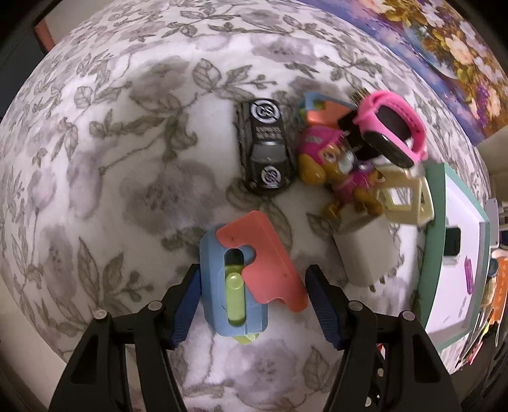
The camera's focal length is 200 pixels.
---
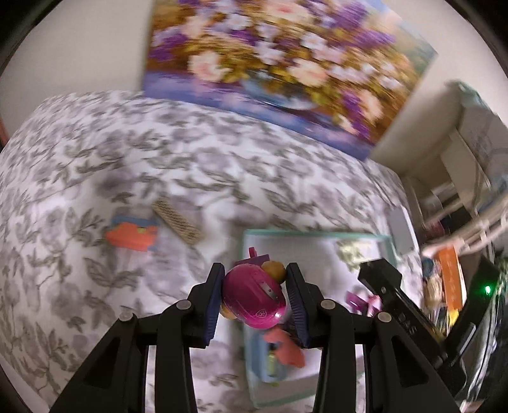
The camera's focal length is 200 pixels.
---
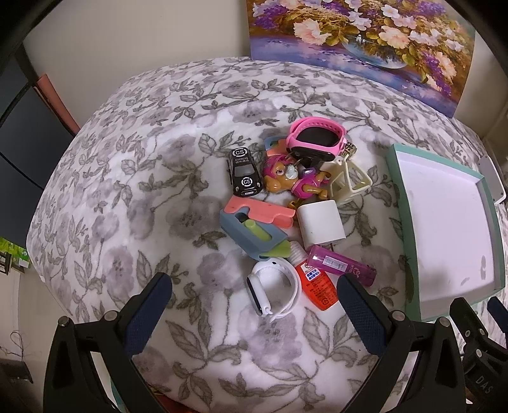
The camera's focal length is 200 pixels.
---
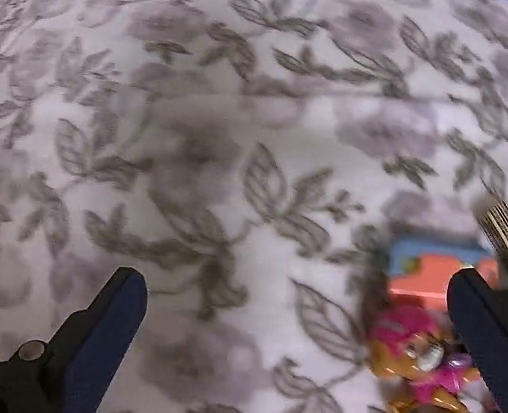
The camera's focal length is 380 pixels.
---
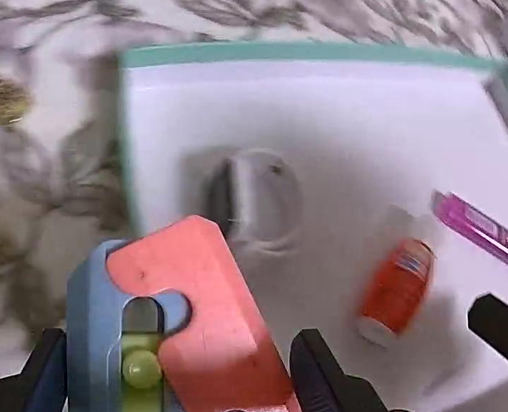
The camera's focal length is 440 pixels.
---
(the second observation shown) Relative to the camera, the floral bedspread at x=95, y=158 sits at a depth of 0.25 m.
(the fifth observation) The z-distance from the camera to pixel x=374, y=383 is 0.19 m.
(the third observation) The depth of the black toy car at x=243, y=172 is 0.20 m.
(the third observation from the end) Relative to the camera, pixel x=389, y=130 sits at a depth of 0.25 m.
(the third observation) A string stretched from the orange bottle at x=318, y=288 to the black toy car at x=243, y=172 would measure 0.14 m.
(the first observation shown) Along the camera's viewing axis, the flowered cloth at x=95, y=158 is 0.12 m out.
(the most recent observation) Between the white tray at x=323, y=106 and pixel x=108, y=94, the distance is 0.12 m.
